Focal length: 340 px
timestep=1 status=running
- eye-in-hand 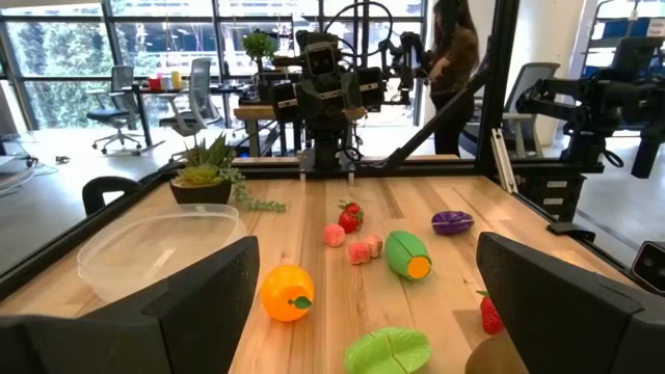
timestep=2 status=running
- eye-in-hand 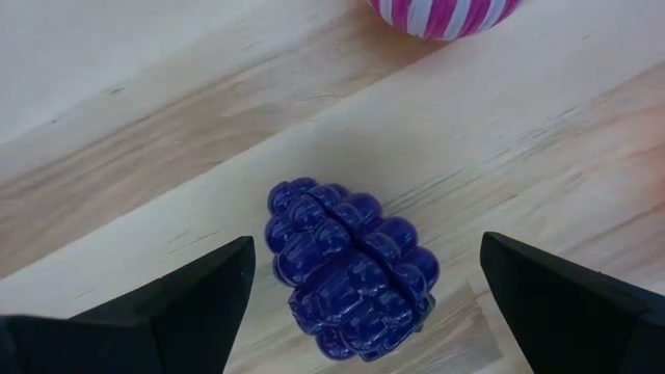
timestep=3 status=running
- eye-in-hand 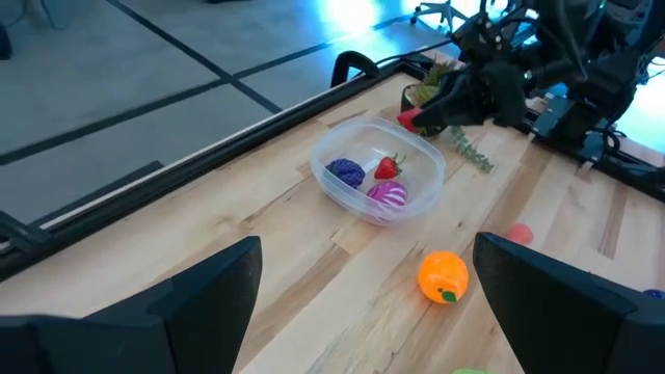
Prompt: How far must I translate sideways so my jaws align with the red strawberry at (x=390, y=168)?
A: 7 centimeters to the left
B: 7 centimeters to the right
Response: B

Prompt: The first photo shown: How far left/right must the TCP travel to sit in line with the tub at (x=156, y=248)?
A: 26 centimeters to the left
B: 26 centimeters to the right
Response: A

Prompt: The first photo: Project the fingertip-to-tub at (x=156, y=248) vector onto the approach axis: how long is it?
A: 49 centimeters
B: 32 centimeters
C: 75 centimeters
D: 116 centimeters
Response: B

